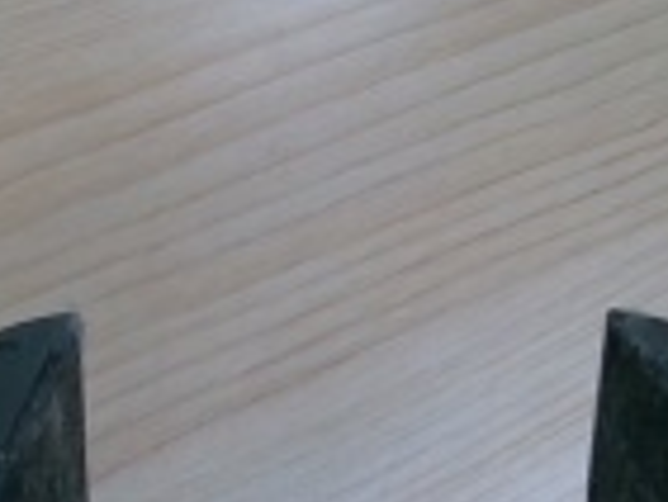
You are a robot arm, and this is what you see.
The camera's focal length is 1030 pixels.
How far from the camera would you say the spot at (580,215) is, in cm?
The spot at (580,215) sits about 20.5 cm away.
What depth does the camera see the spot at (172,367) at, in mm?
Approximately 173 mm.
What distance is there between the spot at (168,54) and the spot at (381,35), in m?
Close to 0.047 m.
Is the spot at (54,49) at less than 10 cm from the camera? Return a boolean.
false
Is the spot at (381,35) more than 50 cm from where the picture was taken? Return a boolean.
false
